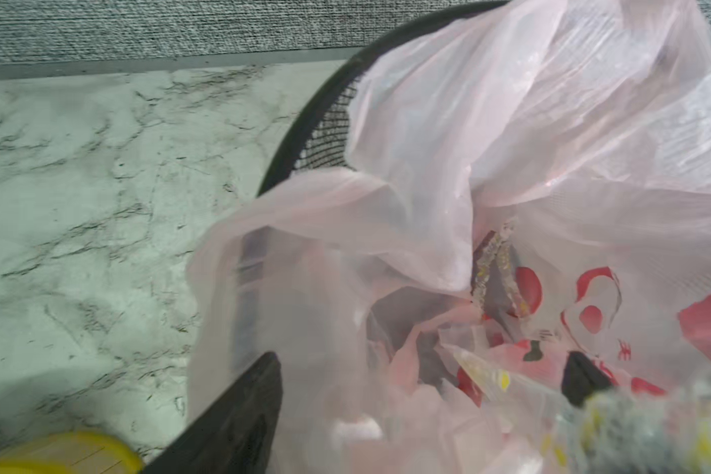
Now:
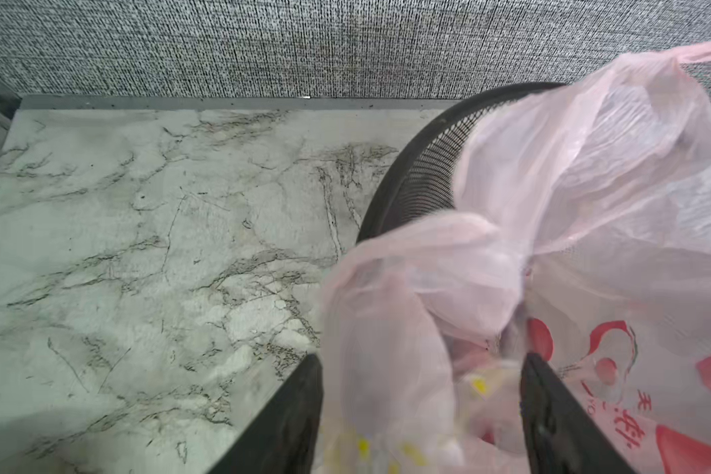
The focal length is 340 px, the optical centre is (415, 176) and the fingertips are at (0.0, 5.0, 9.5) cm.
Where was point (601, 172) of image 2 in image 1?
[570, 107]
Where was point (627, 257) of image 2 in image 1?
[610, 201]
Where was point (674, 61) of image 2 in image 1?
out of view
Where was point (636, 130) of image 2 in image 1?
[605, 51]
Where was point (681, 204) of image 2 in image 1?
[660, 137]
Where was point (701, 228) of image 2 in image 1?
[685, 164]
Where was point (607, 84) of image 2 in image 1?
out of view
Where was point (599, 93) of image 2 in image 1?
[552, 9]
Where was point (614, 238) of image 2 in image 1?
[593, 181]
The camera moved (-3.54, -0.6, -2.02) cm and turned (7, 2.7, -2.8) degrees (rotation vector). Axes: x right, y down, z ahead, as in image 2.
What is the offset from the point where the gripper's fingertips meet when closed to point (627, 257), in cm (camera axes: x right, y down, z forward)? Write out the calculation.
In image 1: (610, 201)
Lens distortion: small
Corrected for the turn = (610, 201) rotated by (-7, -2.7, 2.8) degrees = (590, 251)
Parallax in x = 590 − 627 = -37 px
Pixels from centre = 590 − 415 = 175 px
Depth = (focal length × move right − pixels from centre × move ahead) ÷ parallax = (340 × (-3.54) − 175 × (-2.02)) ÷ (-37) = (-1203.6 − (-353.5)) ÷ (-37) = -850.1 ÷ (-37) = 23.0 cm
Right of the camera ≈ 14.4 cm
Down from the camera ≈ 5.1 cm
From the fingertips = (right, down, depth) − fingertips = (14.4, 5.1, 23.0) − (0.0, 5.0, 9.5) = (14.4, 0.1, 13.5) cm
Is that point where the fingertips would close? no
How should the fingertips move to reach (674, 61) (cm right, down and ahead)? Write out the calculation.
In image 1: out of view, so can't triangulate
Depth by eye ≈ 19.5 cm
Right of the camera ≈ 14.9 cm
Down from the camera ≈ -6.2 cm
From the fingertips = (right, down, depth) − fingertips = (14.9, -6.2, 19.5) − (0.0, 5.0, 9.5) = (14.9, -11.2, 10.0) cm
Is that point where the fingertips would close? no
